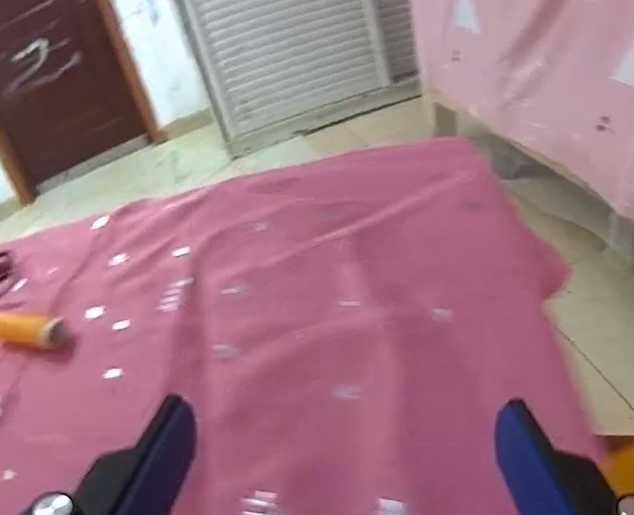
The image puts pixel (567, 462) at a depth of 0.08 m.
The depth at pixel (101, 163) is 2.63 m.
From where the picture was taken, pixel (334, 334) is about 0.20 m away.
Relative to the camera, pixel (81, 192) is deeper than pixel (325, 451) by 2.26 m.
The depth of pixel (18, 422) is 0.21 m.
Measured from the camera, pixel (24, 216) is 2.44 m away.
